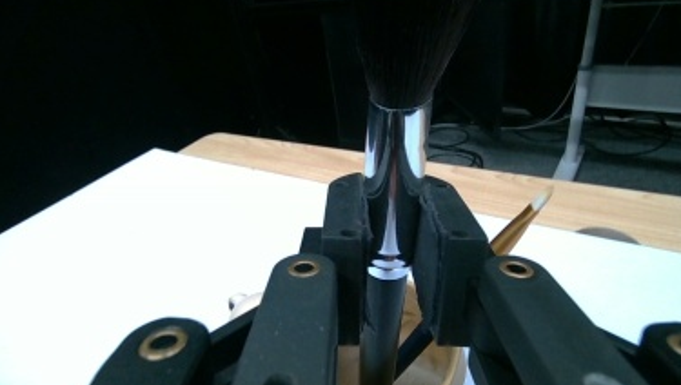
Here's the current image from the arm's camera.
distant one of point [498, 46], the makeup brush at [391, 158] - Point [498, 46]
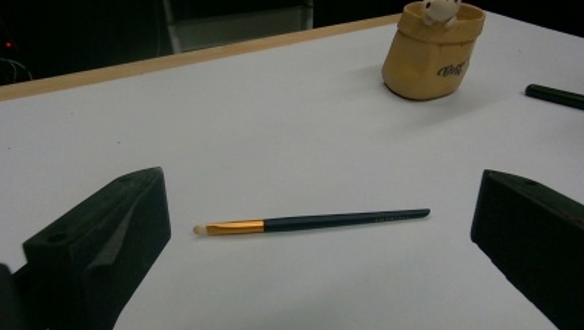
distant one of the thin brush at [312, 223], point [267, 83] - Point [267, 83]
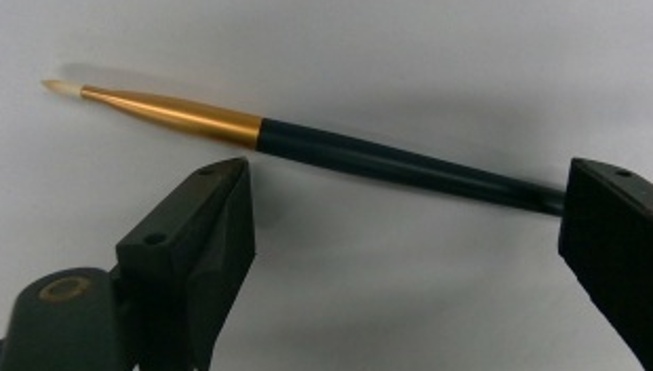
distant one of the gold-ferruled brush at [340, 144], point [199, 245] - The gold-ferruled brush at [340, 144]
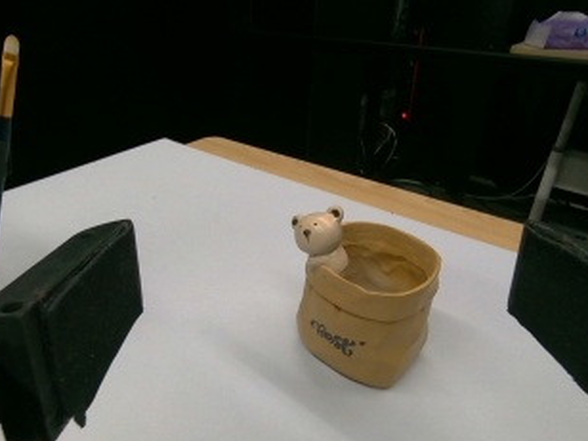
distant one of point [155, 275], the cup at [371, 304] - Point [155, 275]
